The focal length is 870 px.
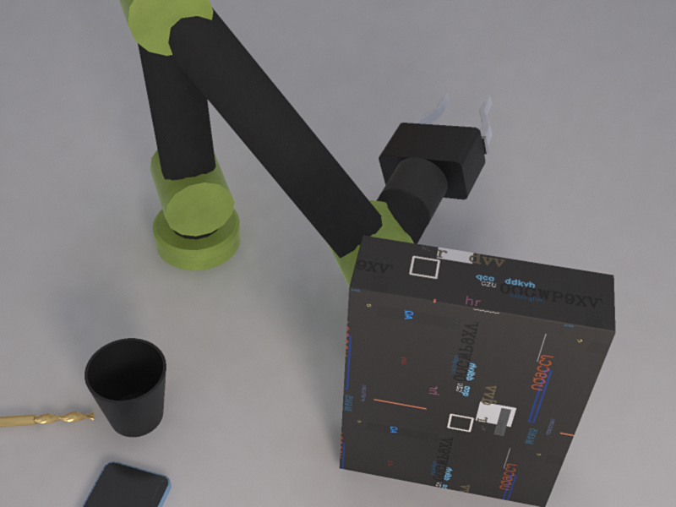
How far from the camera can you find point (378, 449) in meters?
0.83

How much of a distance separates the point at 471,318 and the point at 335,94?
706 millimetres

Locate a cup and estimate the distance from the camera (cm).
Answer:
[128, 380], 91.1 cm

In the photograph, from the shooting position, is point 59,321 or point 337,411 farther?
point 59,321

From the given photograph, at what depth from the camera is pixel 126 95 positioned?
129.4 cm

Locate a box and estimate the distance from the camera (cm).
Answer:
(469,367), 71.7 cm

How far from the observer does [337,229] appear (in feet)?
2.84

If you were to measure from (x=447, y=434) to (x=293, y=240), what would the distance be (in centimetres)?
38.4

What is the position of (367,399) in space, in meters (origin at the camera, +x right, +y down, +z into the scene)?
(0.026, 0.130, 0.778)

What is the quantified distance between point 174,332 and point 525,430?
418 millimetres

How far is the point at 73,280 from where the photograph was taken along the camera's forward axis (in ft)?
3.40

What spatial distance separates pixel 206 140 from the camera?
0.95 m

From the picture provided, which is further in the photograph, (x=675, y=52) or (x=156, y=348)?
(x=675, y=52)

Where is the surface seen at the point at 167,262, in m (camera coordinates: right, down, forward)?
(-0.205, 0.011, 1.053)

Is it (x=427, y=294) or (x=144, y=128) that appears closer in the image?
(x=427, y=294)

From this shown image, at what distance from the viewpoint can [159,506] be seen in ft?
2.72

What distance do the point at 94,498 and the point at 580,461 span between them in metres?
0.48

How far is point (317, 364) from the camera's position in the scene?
960 millimetres

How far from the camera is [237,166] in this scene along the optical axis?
1.19 meters
